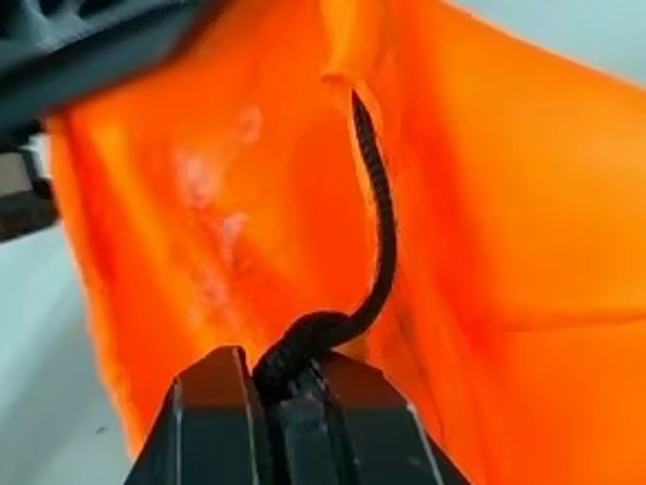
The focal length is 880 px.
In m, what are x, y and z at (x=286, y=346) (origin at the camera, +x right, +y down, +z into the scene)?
(-0.004, 0.011, 0.091)

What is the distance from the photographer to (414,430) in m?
0.074

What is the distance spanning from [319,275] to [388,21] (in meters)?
0.037

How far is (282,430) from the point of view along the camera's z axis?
0.246 feet

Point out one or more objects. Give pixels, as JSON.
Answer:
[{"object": "thin dark cord", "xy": [386, 233]}]

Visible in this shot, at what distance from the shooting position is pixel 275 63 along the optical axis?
125 millimetres

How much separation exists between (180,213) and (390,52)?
0.134ft

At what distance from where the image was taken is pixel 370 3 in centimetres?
11.5

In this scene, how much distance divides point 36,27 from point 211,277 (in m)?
0.045

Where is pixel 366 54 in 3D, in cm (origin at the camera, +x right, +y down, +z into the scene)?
(0.5, -2.3, 11.0)

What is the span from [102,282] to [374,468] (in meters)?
0.082

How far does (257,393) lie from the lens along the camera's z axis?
0.081m

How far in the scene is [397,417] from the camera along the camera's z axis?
0.247 feet

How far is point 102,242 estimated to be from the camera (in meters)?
0.138

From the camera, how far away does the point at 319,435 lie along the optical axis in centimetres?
7.4
